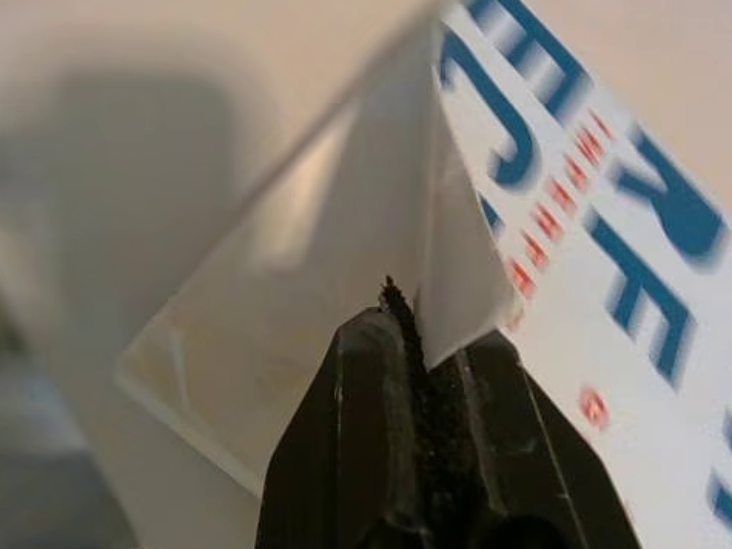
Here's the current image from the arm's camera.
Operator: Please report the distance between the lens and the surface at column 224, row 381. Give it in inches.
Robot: about 4.3 in
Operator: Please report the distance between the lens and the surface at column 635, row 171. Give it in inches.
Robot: about 6.2 in
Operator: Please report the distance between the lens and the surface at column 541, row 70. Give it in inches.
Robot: about 6.0 in
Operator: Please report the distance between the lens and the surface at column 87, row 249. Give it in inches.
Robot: about 4.6 in
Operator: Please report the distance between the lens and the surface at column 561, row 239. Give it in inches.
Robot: about 5.6 in
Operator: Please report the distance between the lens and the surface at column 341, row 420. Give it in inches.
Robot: about 2.7 in
